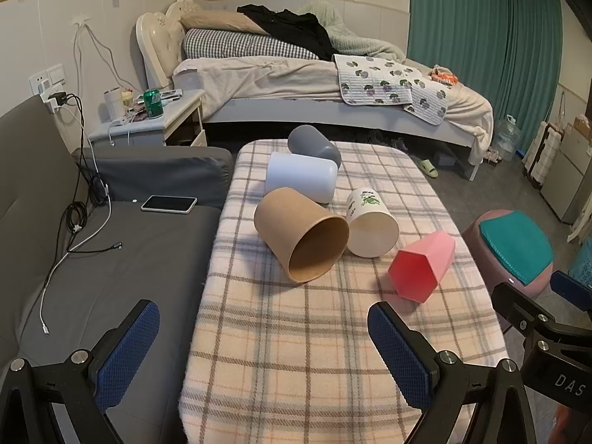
From the viewpoint of someone standing in front of the camera but facing toward the lens, on which side, left or right, does the brown paper cup sit relative to the phone?
Left
After swapping the phone with the brown paper cup, is the phone on the right or left side of the brown paper cup, as seen by the camera?
Right
Of the statements the phone is nearer or the brown paper cup is nearer, regarding closeness to the lens, which one is an error?
The phone is nearer
Which direction should the phone be pushed, away from the camera or toward the camera, so it ends up the same distance from the lens as the brown paper cup?
Toward the camera
